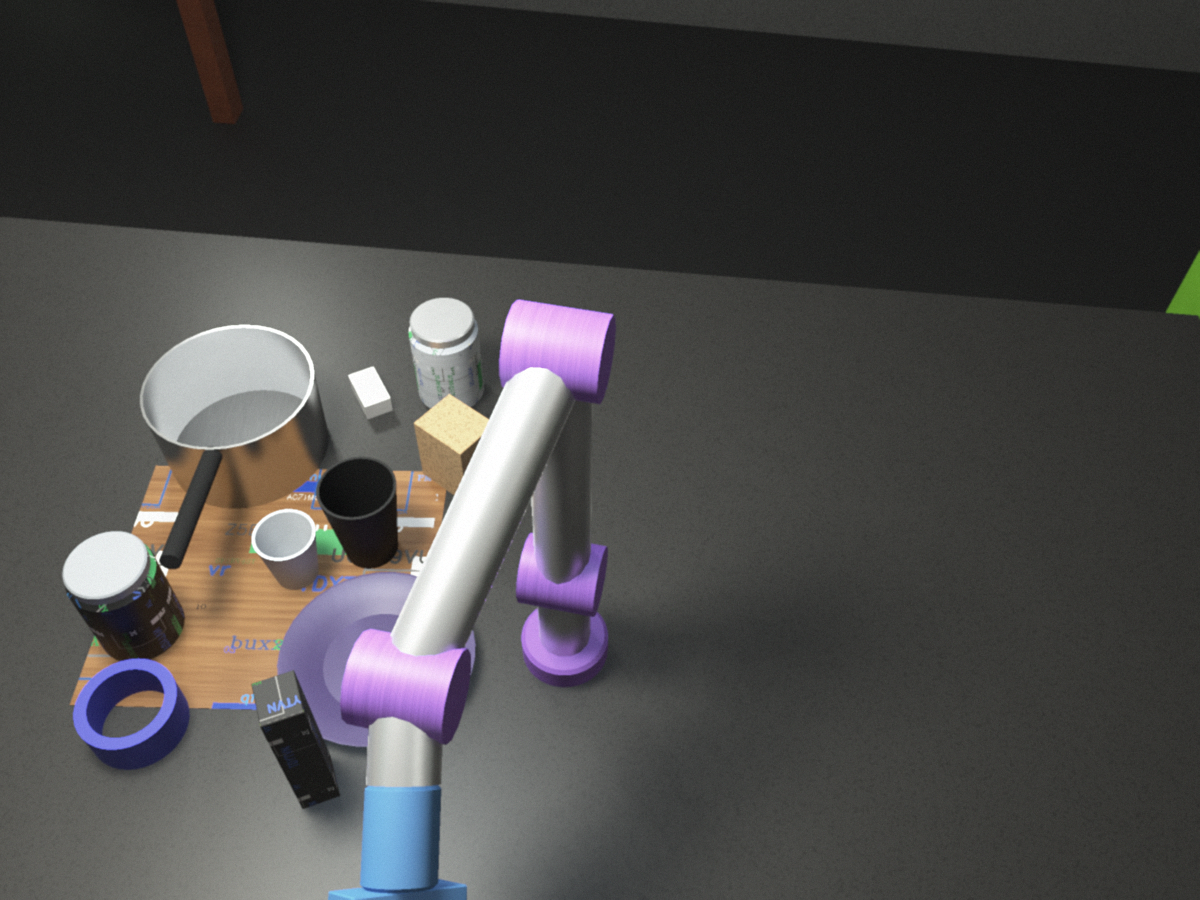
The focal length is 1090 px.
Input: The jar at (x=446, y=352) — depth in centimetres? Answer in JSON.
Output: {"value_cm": 133}
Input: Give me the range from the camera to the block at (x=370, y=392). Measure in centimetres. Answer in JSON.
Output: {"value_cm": 141}
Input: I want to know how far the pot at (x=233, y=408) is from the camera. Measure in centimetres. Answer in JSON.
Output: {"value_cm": 142}
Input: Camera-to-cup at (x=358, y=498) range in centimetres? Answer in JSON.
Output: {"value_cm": 126}
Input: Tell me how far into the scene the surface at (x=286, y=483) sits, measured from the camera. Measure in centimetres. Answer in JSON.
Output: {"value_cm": 132}
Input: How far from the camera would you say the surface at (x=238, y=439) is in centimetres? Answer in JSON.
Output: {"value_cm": 138}
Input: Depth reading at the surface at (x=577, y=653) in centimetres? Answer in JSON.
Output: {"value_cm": 116}
